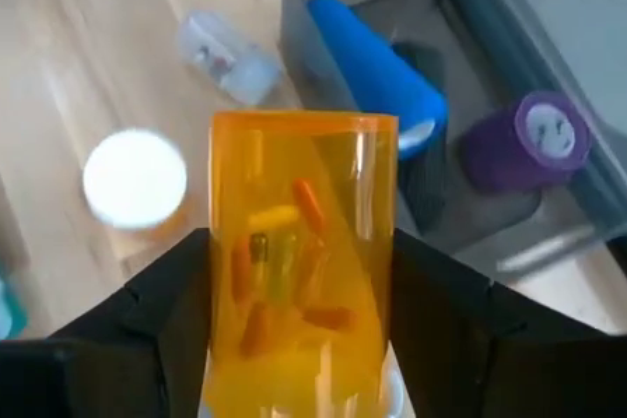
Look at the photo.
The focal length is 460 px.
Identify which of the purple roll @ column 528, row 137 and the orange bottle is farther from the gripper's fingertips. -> the purple roll
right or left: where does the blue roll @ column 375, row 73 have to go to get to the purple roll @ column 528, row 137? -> right
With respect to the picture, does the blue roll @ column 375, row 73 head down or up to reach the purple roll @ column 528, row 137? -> down
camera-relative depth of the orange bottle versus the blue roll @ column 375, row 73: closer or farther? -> closer
